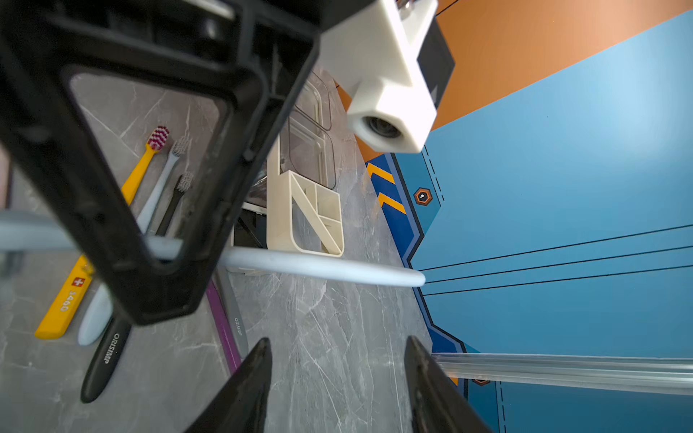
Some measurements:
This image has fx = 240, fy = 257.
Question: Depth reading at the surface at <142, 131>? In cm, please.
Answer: 24.1

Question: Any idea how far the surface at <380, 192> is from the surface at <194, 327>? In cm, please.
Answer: 53.8

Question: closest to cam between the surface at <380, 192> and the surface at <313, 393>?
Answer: surface at <313, 393>

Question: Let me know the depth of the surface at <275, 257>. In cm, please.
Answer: 8.7

